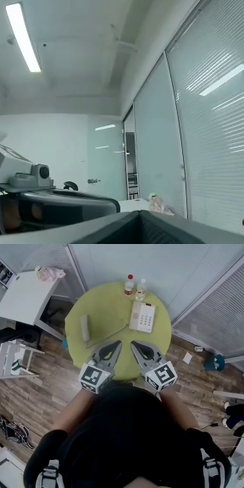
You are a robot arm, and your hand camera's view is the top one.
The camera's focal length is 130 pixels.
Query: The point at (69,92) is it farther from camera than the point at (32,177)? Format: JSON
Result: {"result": true}
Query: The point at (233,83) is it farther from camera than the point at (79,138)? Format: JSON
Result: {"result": false}
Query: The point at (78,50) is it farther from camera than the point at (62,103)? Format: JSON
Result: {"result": false}
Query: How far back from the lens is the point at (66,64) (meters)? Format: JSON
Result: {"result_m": 2.8}
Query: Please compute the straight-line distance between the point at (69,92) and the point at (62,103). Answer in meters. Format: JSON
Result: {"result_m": 0.4}
